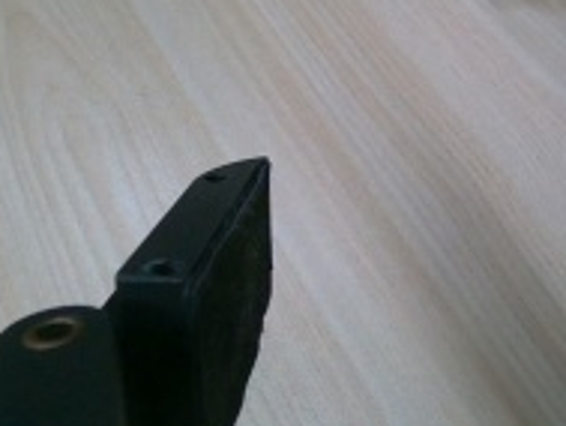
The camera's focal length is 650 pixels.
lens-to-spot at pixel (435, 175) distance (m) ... 0.168
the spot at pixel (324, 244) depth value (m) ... 0.174
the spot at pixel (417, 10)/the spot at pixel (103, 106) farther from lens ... spot at pixel (103, 106)
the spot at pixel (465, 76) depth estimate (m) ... 0.171
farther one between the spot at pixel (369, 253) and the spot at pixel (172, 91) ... spot at pixel (172, 91)
